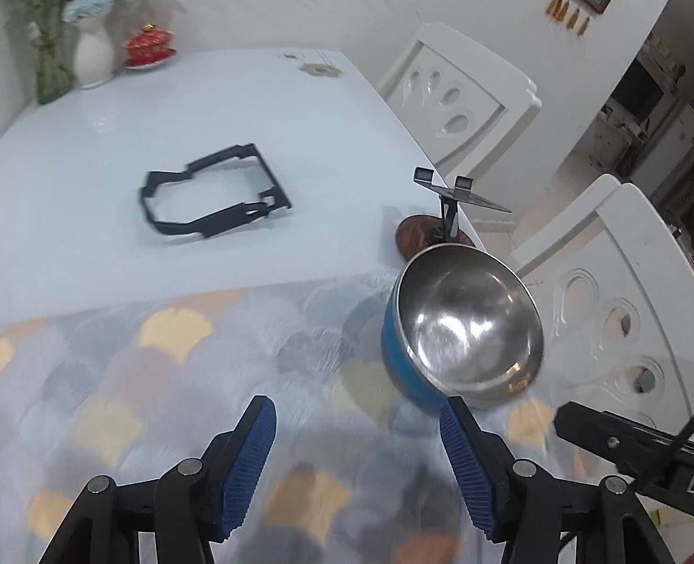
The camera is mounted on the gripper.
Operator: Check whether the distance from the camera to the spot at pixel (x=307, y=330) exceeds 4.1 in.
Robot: yes
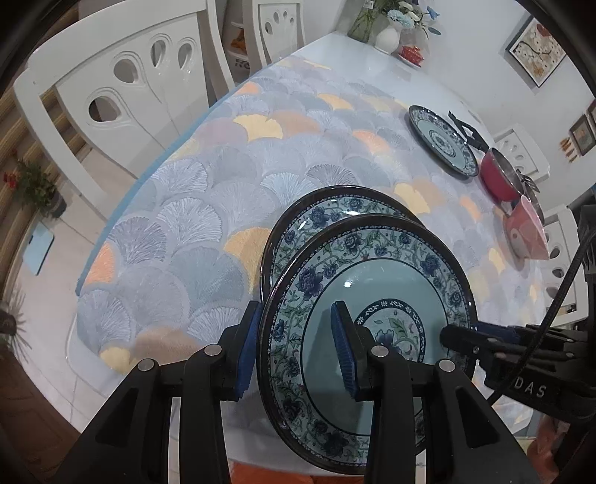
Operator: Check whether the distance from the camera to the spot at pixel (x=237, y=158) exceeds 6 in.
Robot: yes
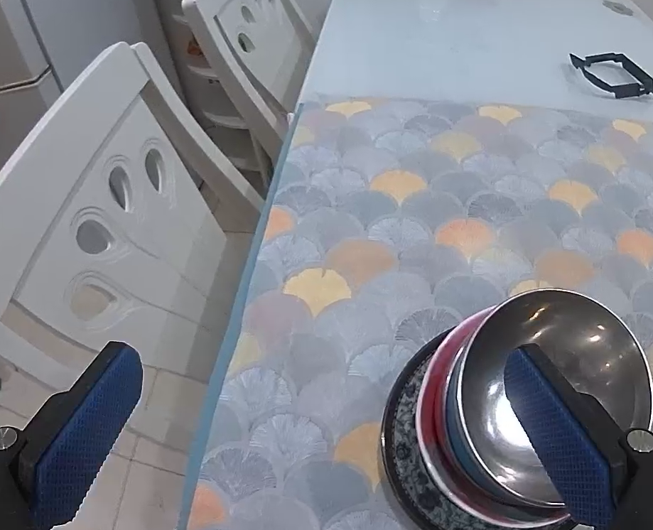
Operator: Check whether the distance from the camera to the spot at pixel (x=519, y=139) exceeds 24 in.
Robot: no
